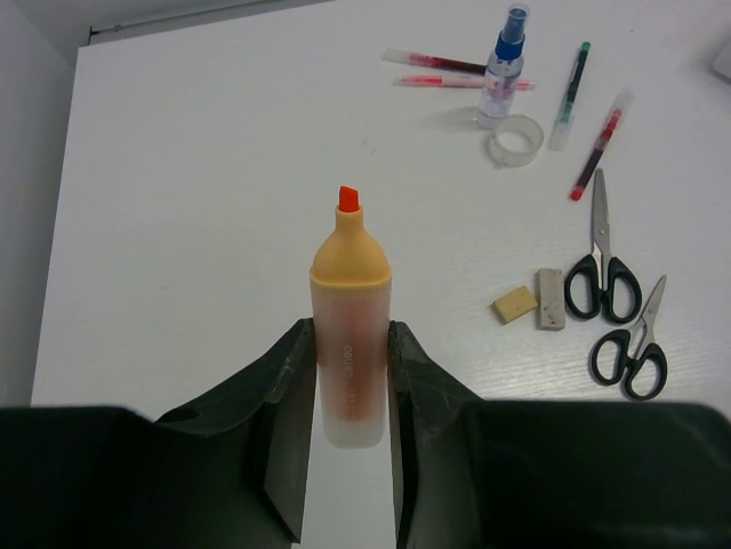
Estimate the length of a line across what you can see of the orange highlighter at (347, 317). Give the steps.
Actual size ≈ 2.3 cm
Edge pixels: (314, 317), (388, 317)
Size in pixels = 388 - 314 = 74 px
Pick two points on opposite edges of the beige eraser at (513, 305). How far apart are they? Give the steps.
Actual size ≈ 3.5 cm
Edge pixels: (498, 314), (532, 295)
Size in pixels = sqrt((532 - 498)^2 + (314 - 295)^2) = 39 px
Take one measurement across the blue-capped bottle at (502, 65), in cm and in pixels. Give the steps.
Actual size ≈ 3.0 cm
Edge pixels: (488, 61), (521, 70)
Size in pixels = sqrt((521 - 488)^2 + (70 - 61)^2) = 34 px
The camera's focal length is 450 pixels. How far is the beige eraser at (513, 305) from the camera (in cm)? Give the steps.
Depth = focal length * actual size / size in pixels = 450 * 3.5 / 39 = 40.4 cm
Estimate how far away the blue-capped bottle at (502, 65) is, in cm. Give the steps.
Depth = focal length * actual size / size in pixels = 450 * 3.0 / 34 = 39.7 cm
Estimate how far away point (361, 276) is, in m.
0.127
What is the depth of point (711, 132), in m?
0.438
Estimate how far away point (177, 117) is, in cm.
51.1
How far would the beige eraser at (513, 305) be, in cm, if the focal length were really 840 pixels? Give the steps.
Depth = focal length * actual size / size in pixels = 840 * 3.5 / 39 = 75.4 cm
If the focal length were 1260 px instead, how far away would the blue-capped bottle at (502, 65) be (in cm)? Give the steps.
Depth = focal length * actual size / size in pixels = 1260 * 3.0 / 34 = 111.2 cm
